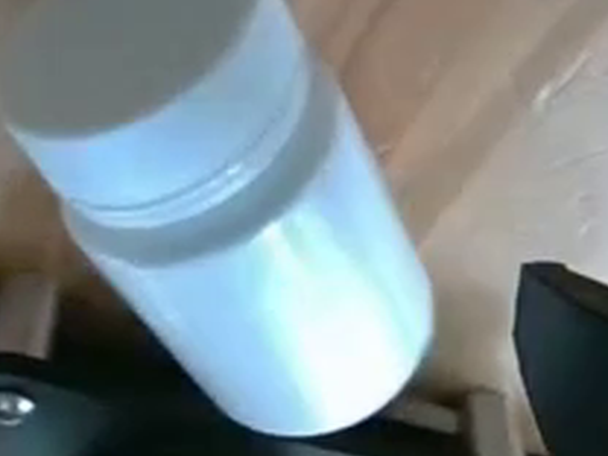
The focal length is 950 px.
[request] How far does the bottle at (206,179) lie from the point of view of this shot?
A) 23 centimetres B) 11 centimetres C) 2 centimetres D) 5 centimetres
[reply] B)
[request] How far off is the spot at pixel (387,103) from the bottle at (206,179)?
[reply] 5 centimetres.
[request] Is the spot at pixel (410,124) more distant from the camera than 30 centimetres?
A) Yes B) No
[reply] B)
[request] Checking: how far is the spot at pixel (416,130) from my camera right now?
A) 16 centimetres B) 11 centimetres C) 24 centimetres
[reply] A)
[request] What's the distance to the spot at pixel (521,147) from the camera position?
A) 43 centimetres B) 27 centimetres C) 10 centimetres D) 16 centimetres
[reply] D)
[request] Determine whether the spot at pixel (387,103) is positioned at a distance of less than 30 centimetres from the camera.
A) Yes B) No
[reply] A)
